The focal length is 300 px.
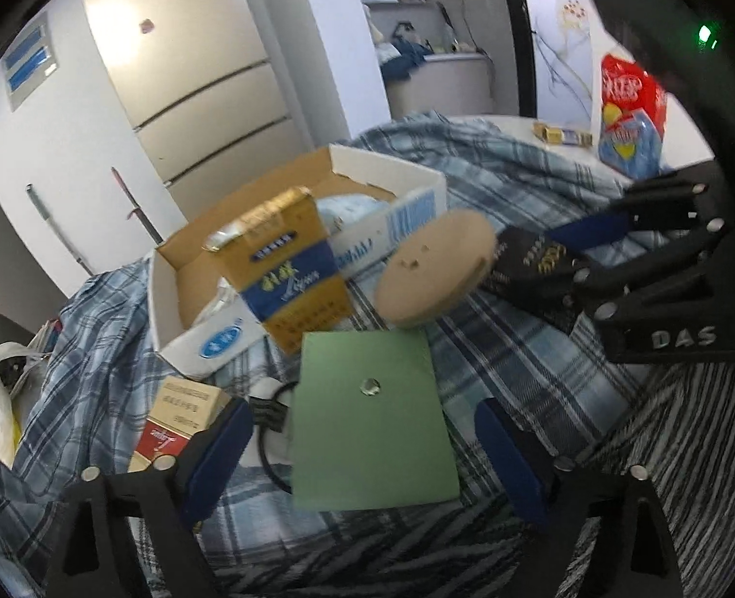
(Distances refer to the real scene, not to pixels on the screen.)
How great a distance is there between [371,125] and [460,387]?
1370 mm

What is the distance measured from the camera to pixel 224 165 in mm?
905

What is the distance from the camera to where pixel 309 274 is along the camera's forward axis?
0.520 feet

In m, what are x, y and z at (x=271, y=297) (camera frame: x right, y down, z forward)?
(-0.050, -0.001, 0.151)

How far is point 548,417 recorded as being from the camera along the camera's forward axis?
4.61 inches

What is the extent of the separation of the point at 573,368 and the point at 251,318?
19.0 cm

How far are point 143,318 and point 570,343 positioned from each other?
36.0 cm

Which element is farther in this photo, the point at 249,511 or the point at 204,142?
the point at 204,142

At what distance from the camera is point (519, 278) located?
5.24 inches

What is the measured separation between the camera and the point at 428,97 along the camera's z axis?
4.088 feet

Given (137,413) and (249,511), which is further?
(137,413)

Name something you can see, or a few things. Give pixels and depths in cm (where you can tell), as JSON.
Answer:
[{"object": "small gold box", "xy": [547, 132], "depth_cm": 32.5}, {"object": "white tabletop", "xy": [504, 128]}]

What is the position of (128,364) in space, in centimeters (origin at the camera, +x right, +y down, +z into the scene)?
(-22.2, 5.7, 20.7)

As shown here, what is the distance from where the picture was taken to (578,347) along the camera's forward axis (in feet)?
0.449

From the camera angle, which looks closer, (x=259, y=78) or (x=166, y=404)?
(x=166, y=404)

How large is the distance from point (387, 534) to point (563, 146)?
489 millimetres

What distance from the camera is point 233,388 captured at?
0.167 metres

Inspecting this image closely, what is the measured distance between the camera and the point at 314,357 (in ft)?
0.499
